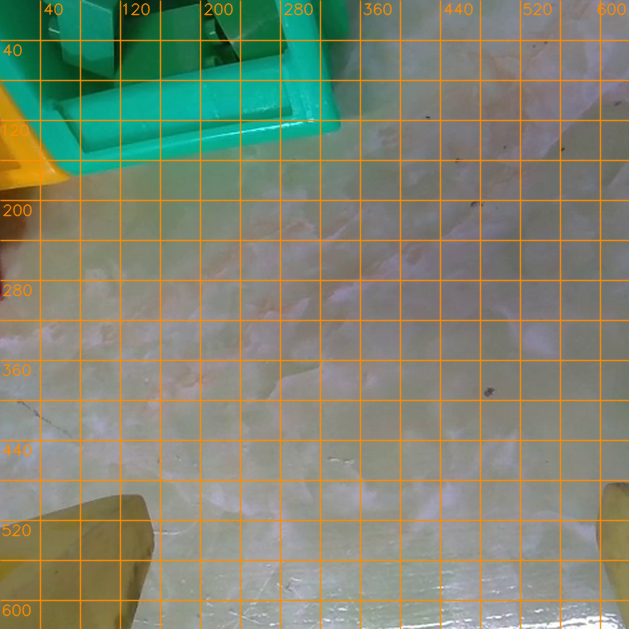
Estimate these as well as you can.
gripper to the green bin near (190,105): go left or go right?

Left

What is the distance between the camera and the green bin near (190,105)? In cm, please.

19 cm

